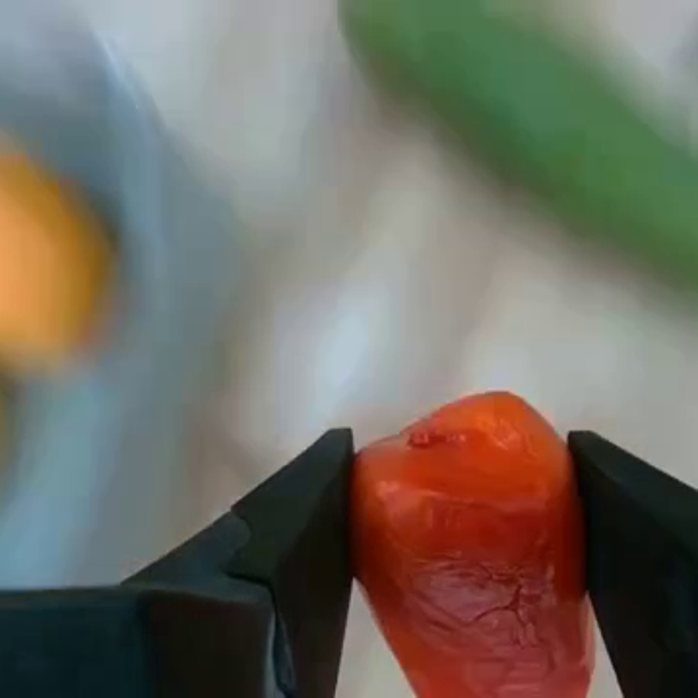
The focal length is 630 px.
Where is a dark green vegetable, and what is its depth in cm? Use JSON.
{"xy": [539, 109], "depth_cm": 17.8}
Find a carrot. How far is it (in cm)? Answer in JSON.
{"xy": [466, 505], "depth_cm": 8.8}
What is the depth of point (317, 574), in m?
0.075
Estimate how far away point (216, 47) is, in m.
0.227
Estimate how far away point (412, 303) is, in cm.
21.4
